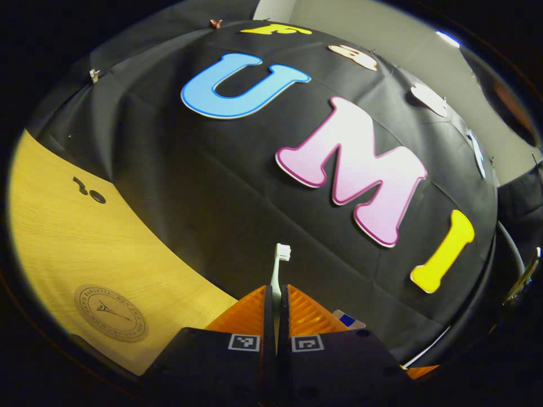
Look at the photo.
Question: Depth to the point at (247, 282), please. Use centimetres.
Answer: roughly 36 centimetres

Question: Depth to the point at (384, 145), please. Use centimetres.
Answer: roughly 38 centimetres

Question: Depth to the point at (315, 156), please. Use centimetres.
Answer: roughly 37 centimetres

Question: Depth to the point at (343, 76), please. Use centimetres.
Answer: roughly 41 centimetres

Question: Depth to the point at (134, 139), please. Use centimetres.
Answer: roughly 39 centimetres

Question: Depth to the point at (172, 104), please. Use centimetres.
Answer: roughly 39 centimetres

